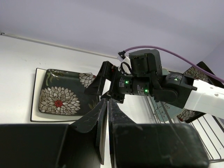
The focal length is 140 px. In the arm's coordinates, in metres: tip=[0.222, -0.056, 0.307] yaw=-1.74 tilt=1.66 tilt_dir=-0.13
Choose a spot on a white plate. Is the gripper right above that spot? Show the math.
White plate: pixel (33, 105)
Where the gripper would land: (71, 167)
Error right in the picture ≈ -0.147 m
Error up in the picture ≈ 0.155 m
Picture right, in the arm's axes = (cos(yaw), sin(yaw)) = (cos(-1.74), sin(-1.74)) = (-0.168, -0.986)
Picture up, in the arm's axes = (-sin(yaw), cos(yaw)) = (0.986, -0.168)
Move = error right × picture right + error up × picture up = -0.147 × (-0.168, -0.986) + 0.155 × (0.986, -0.168) = (0.178, 0.119) m
New position = tip + move = (0.222, -0.056) + (0.178, 0.119) = (0.400, 0.063) m
Length of the move = √(0.178² + 0.119²) = 0.214 m
Lined up (within 0.02 m)? 0.214 ≥ 0.02, so no
